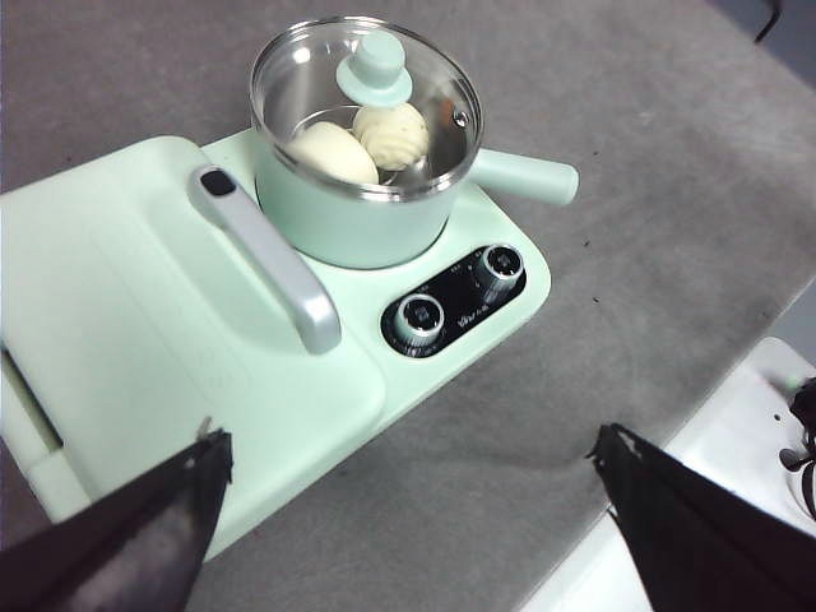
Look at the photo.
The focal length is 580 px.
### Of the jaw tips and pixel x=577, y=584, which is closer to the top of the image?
The jaw tips

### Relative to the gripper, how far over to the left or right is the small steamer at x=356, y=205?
Left 3.9 cm

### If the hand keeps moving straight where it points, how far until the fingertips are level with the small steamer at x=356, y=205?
25.1 cm

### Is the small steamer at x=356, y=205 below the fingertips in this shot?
No

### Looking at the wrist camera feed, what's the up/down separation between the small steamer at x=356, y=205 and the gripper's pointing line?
Up 0.4 cm

